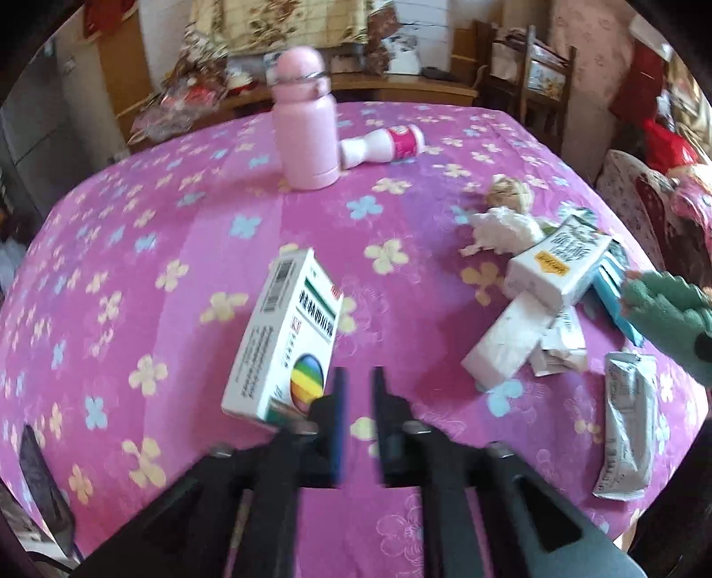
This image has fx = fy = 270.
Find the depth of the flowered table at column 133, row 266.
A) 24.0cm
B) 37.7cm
A
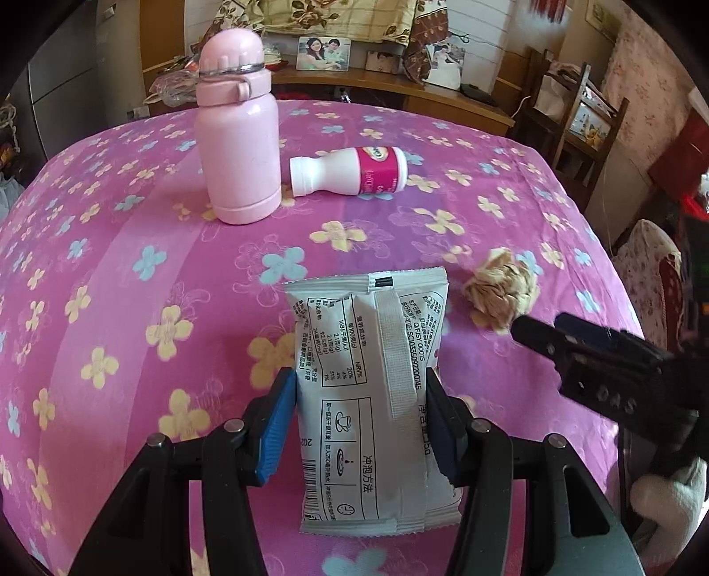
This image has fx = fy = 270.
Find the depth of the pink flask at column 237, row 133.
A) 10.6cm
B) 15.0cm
B
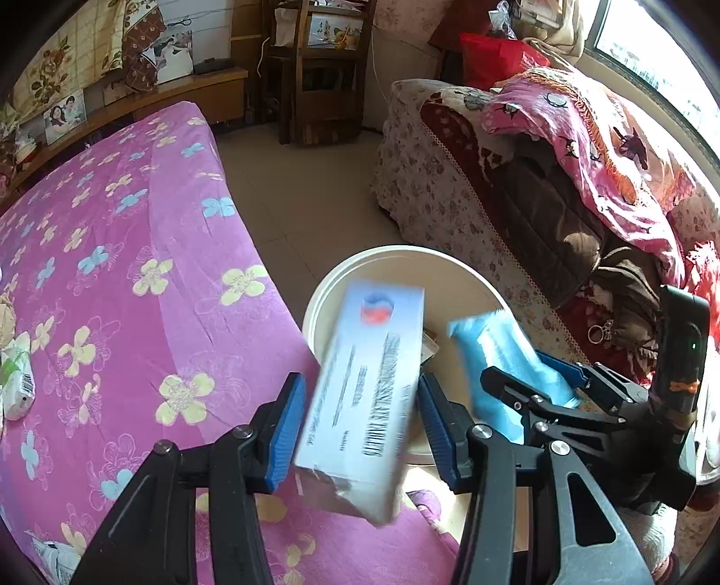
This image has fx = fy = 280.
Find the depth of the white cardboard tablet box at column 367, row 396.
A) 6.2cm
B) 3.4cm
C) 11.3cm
C
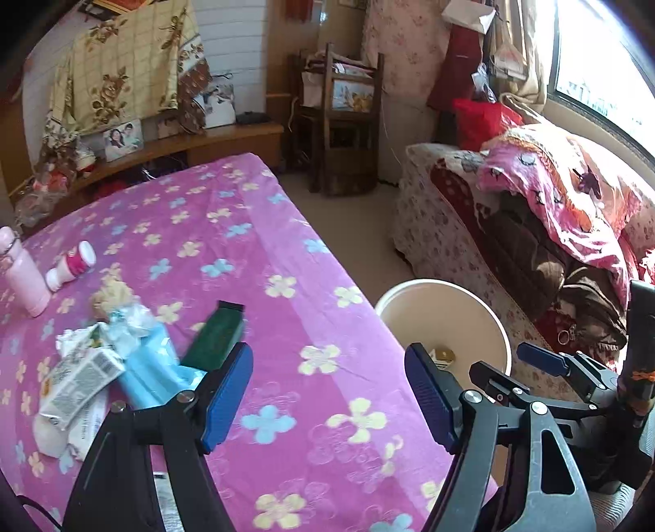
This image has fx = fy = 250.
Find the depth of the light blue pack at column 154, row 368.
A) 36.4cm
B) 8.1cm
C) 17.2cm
C
